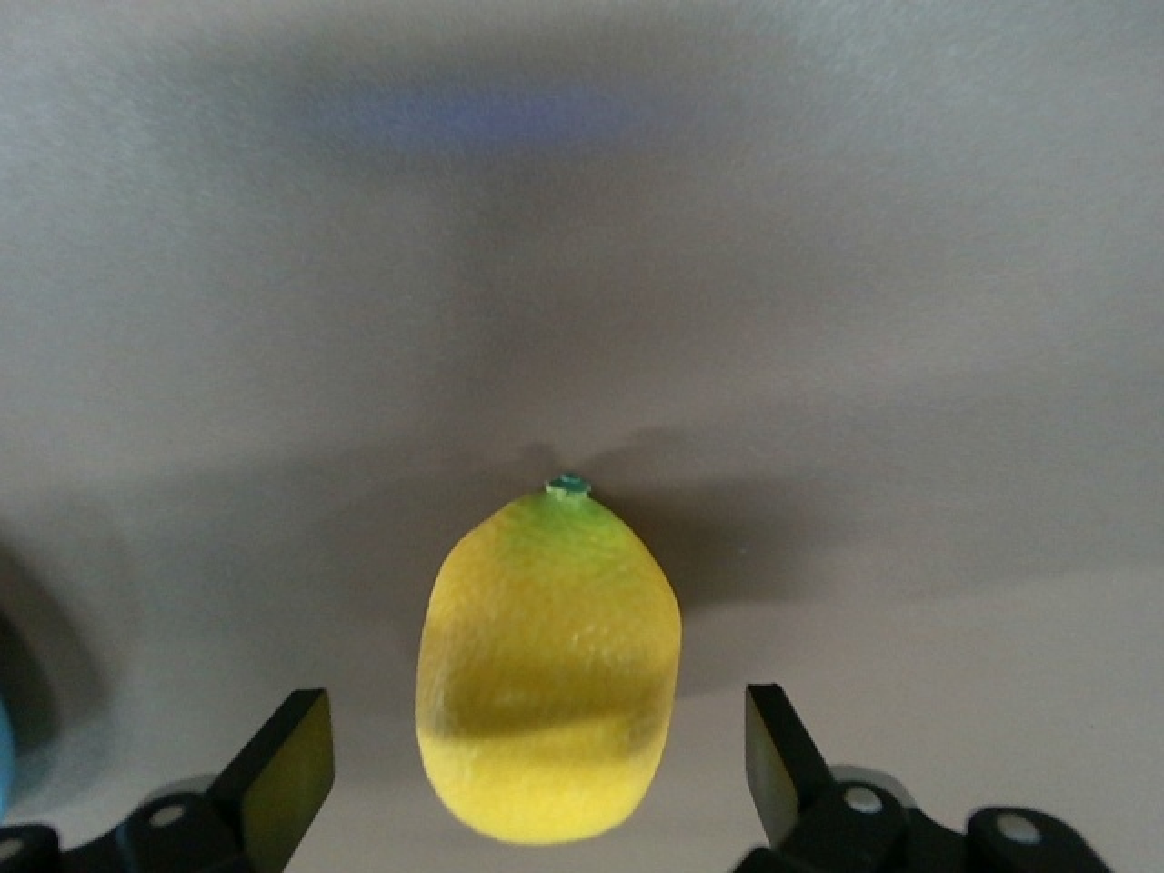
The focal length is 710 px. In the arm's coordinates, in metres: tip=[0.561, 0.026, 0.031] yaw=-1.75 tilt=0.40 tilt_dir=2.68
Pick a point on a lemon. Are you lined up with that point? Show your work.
Lemon: pixel (551, 635)
Where the gripper would land: (540, 695)
Gap right in the image ≈ 0.005 m
Gap up in the image ≈ 0.026 m
Image right, in the arm's axes = (cos(yaw), sin(yaw)) = (cos(-1.75), sin(-1.75)) = (-0.178, -0.984)
Image up, in the arm's axes = (-sin(yaw), cos(yaw)) = (0.984, -0.178)
Move = gap right × image right + gap up × image up = 0.005 × (-0.178, -0.984) + 0.026 × (0.984, -0.178) = (0.025, -0.010) m
Target = tip + move = (0.561, 0.026) + (0.025, -0.010) = (0.586, 0.016) m
Distance to move = √(0.025² + (-0.010)²) = 0.027 m
Lined up (within 0.02 m)? 0.027 ≥ 0.02, so no
